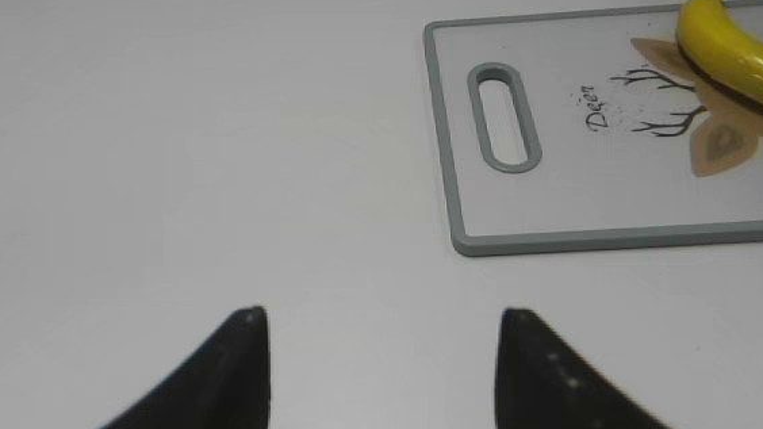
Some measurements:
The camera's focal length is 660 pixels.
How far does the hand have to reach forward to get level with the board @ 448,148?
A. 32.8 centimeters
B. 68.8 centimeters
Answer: A.
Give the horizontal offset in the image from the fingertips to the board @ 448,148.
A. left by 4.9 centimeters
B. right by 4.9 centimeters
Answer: B.
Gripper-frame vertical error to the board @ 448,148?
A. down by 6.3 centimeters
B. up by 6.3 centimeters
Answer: A.
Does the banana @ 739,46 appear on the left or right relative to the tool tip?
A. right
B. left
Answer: A.
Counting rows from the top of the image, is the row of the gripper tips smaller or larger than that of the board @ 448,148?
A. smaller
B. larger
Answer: B.
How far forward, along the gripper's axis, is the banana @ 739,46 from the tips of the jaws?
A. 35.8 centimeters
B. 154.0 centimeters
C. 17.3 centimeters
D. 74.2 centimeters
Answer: A.
